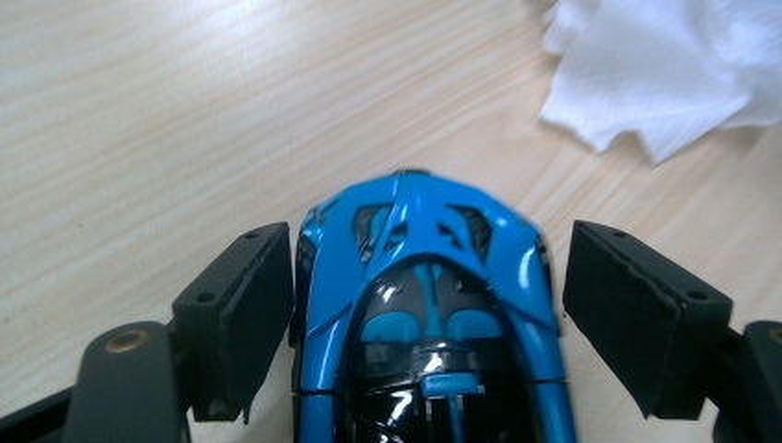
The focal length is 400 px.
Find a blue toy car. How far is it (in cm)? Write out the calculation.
Position in the image: (425, 335)
Opposite edges: (295, 306), (550, 305)
Size in the image = √((550 − 295)² + (306 − 305)²) = 255 px
Actual size ≈ 5.4 cm
Distance = focal length × actual size ÷ size in the image = 400 × 5.4 ÷ 255 = 8.5 cm
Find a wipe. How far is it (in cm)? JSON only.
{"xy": [668, 74], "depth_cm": 15.5}
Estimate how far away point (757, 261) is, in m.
0.140
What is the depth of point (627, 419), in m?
0.114
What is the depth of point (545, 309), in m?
0.084
